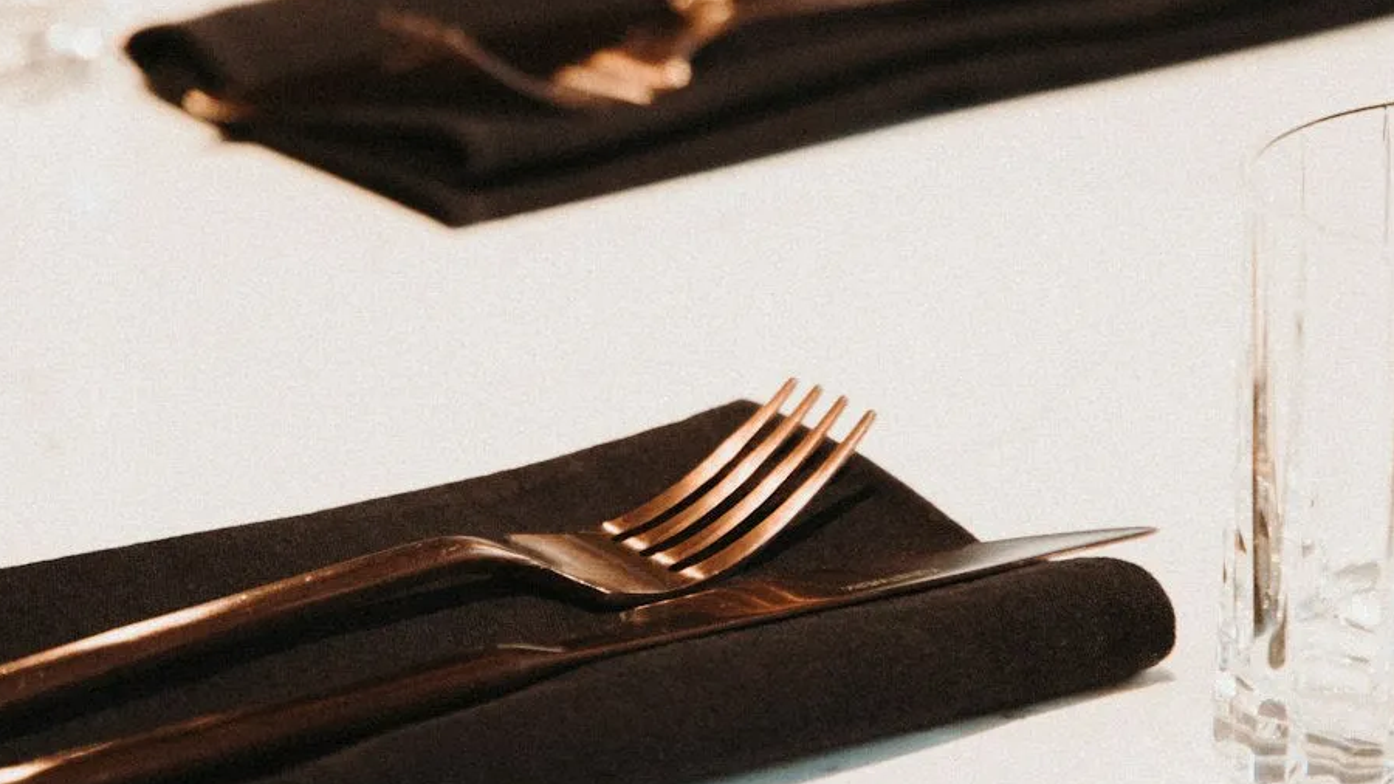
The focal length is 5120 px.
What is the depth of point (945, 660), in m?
0.685
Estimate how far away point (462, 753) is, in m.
0.658
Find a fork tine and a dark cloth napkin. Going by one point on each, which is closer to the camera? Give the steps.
Fork tine: at (761, 496), depth ~ 72.2 cm
Dark cloth napkin: at (770, 67), depth ~ 88.5 cm
Compare the depths: 72.2 < 88.5
Closer: fork tine
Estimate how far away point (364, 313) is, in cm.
81.3
